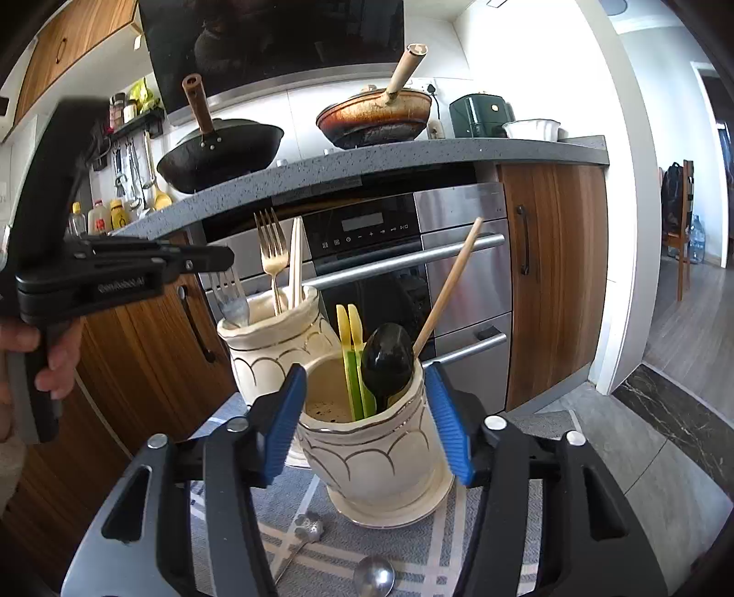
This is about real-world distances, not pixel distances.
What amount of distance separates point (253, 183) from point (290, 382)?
36.3cm

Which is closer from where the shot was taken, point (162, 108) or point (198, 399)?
point (198, 399)

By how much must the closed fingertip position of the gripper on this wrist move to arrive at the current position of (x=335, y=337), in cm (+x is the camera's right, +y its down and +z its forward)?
(-2.2, -0.9, 8.2)

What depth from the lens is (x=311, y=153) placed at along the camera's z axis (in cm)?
88.5

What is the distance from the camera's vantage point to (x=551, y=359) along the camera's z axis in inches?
26.00

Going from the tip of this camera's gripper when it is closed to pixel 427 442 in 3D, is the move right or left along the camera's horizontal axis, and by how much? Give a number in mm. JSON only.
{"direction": "right", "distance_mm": 34}

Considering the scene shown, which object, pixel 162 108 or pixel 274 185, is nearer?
pixel 274 185

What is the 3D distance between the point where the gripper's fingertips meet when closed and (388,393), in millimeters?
30

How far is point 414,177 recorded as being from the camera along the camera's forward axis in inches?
19.41

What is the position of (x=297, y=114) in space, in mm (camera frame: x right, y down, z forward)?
(-236, -665, 827)

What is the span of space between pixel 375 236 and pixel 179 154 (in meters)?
0.48

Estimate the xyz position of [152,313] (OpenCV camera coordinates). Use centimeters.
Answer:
(-38.7, 2.2, 41.4)

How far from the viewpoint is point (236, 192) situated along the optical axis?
36.8 cm

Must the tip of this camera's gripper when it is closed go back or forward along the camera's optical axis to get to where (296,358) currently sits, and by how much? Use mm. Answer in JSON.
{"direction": "forward", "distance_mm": 50}

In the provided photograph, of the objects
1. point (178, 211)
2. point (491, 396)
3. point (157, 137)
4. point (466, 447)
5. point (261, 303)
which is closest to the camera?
point (466, 447)

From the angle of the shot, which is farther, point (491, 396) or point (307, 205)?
point (491, 396)

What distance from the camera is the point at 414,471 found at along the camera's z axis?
0.14 metres

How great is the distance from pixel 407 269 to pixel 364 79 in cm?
85.1

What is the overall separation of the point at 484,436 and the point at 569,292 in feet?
2.40

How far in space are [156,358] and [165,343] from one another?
48 mm

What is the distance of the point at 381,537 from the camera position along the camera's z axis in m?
0.15

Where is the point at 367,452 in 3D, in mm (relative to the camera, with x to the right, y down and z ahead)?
(2, 76, 127)

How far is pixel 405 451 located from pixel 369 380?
0.04 meters

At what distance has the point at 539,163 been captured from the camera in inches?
18.66

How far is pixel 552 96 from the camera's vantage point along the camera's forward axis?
561 millimetres

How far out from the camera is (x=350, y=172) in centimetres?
39.5

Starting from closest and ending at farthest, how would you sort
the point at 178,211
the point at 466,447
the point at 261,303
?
the point at 466,447, the point at 261,303, the point at 178,211
